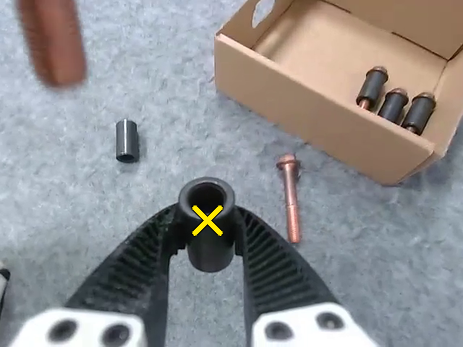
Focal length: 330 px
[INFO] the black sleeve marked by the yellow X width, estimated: 19mm
